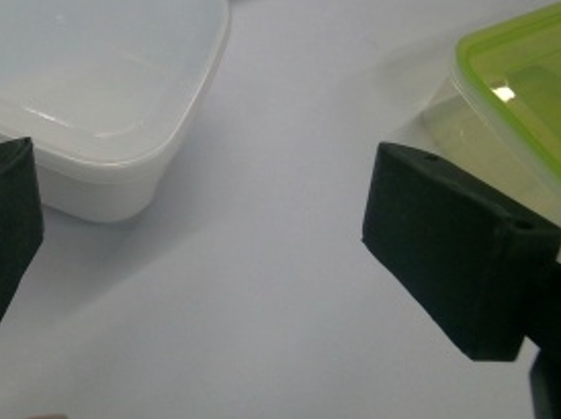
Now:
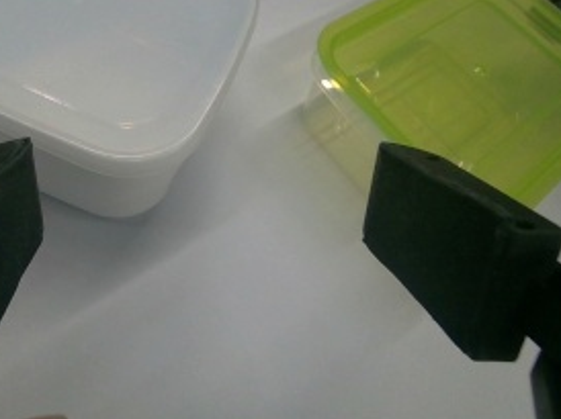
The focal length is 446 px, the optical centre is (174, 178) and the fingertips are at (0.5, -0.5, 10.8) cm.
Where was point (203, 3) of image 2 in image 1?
[179, 17]
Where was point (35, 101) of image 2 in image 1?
[22, 116]
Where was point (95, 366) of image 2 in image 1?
[93, 366]
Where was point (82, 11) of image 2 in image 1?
[66, 32]
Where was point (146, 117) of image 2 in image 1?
[127, 127]
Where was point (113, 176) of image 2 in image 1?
[98, 183]
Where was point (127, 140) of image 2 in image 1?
[110, 148]
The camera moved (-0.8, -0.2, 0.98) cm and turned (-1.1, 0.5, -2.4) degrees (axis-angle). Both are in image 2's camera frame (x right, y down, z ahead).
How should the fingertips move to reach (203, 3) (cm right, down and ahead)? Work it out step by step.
In image 1: (179, 17)
Lens distortion: small
Corrected for the turn = (179, 17) rotated by (1.1, -0.5, 2.4) degrees = (182, 8)
Disparity in x = 182 - 203 = -21 px
Pixels from centre = 182 - 174 = 8 px
Depth = (focal length * move right - pixels from centre * move ahead) / disparity = (446 * (-0.8) - 8 * 0.98) / (-21) = (-356.8 - 7.84) / (-21) = -364.64 / (-21) = 17.4 cm
Right of the camera = (x - centre x) * depth / focal length = (203 - 174) * 17.4 / 446 = 1.1 cm
Down from the camera = (y - centre y) * depth / focal length = (3 - 178) * 17.4 / 446 = -6.8 cm
Offset = (right, down, depth) - fingertips = (1.1, -6.8, 17.4) - (0.5, -0.5, 10.8) = (0.6, -6.3, 6.6) cm
If I closed now, would that point be between the fingertips? no
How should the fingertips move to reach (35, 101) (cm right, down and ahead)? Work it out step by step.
In image 1: (22, 116)
Lens distortion: small
Corrected for the turn = (22, 116) rotated by (1.1, -0.5, 2.4) degrees = (20, 101)
Disparity in x = 20 - 35 = -15 px
Pixels from centre = 20 - 174 = -154 px
Depth = (focal length * move right - pixels from centre * move ahead) / disparity = (446 * (-0.8) - (-154) * 0.98) / (-15) = (-356.8 - (-150.92)) / (-15) = -205.88 / (-15) = 13.7 cm
Right of the camera = (x - centre x) * depth / focal length = (35 - 174) * 13.7 / 446 = -4.3 cm
Down from the camera = (y - centre y) * depth / focal length = (101 - 178) * 13.7 / 446 = -2.4 cm
Offset = (right, down, depth) - fingertips = (-4.3, -2.4, 13.7) - (0.5, -0.5, 10.8) = (-4.8, -1.9, 2.9) cm
If I closed now, would that point be between the fingertips? no
